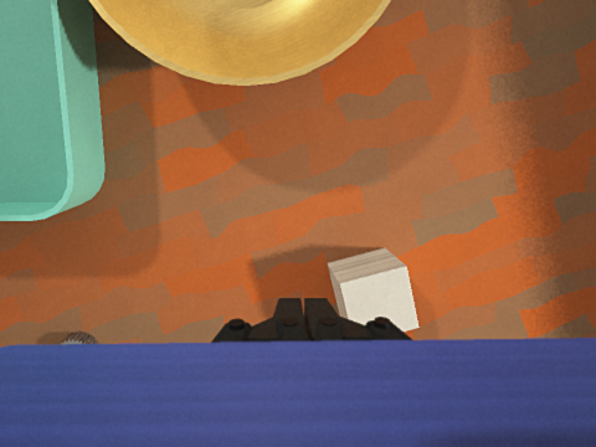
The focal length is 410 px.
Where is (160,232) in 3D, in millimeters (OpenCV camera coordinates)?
(-84, 6, 244)

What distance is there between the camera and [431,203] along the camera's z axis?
259 mm

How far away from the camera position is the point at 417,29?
0.237m

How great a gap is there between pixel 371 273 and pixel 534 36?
167 millimetres

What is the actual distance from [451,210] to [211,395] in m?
0.232

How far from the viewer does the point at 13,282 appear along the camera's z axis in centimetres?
24.0

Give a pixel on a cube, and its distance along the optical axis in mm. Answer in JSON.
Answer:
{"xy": [374, 288], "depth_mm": 226}

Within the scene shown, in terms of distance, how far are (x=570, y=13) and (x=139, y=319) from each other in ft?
1.030

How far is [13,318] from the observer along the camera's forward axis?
245 mm

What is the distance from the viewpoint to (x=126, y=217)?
0.788ft

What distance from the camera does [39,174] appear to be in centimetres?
22.6

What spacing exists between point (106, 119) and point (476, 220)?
23.2cm

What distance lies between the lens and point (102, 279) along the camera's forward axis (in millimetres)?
246

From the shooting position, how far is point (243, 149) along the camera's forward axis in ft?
0.786

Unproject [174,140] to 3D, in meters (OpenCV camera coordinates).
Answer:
(-0.072, -0.048, 0.234)
